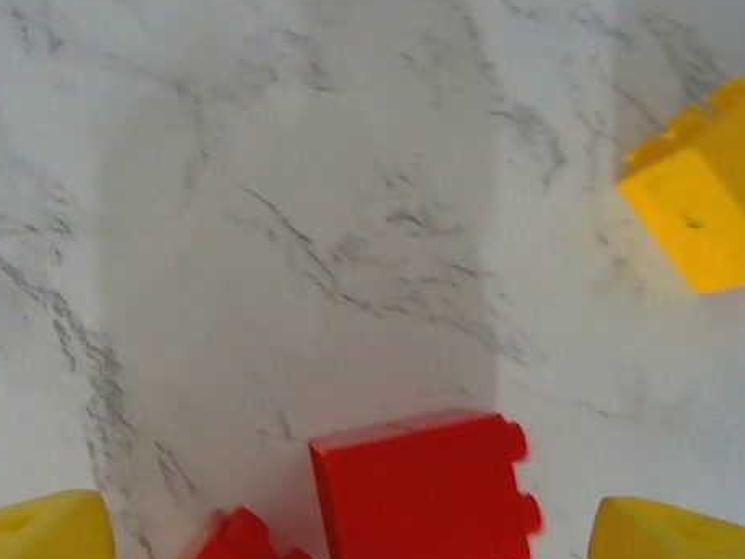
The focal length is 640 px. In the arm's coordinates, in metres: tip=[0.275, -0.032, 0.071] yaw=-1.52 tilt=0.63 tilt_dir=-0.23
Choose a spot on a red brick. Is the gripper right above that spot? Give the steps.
Red brick: pixel (423, 504)
Going straight down, the gripper lands at: (318, 491)
Error right in the picture ≈ 0.020 m
Error up in the picture ≈ -0.002 m
Picture right, in the arm's axes = (cos(yaw), sin(yaw)) = (cos(-1.52), sin(-1.52)) = (0.051, -0.999)
Picture up, in the arm's axes = (-sin(yaw), cos(yaw)) = (0.999, 0.051)
Move = error right · picture right + error up · picture up = 0.020 · (0.051, -0.999) + (-0.002) · (0.999, 0.051) = (-0.001, -0.020) m
Goal = tip + move = (0.275, -0.032) + (-0.001, -0.020) = (0.274, -0.052) m
Distance to move = √((-0.001)² + (-0.020)²) = 0.02002 m
Lined up (within 0.02 m)? 0.02002 ≥ 0.02, so no
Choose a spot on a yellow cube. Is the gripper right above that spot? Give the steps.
Yellow cube: pixel (742, 183)
Going straight down, the gripper lands at: (318, 491)
Error right in the picture ≈ 0.096 m
Error up in the picture ≈ 0.069 m
Picture right, in the arm's axes = (cos(yaw), sin(yaw)) = (cos(-1.52), sin(-1.52)) = (0.051, -0.999)
Picture up, in the arm's axes = (-sin(yaw), cos(yaw)) = (0.999, 0.051)
Move = error right · picture right + error up · picture up = 0.096 · (0.051, -0.999) + 0.069 · (0.999, 0.051) = (0.074, -0.092) m
Goal = tip + move = (0.275, -0.032) + (0.074, -0.092) = (0.349, -0.124) m
Distance to move = √(0.074² + (-0.092)²) = 0.118 m
Lined up (within 0.02 m)? 0.118 ≥ 0.02, so no
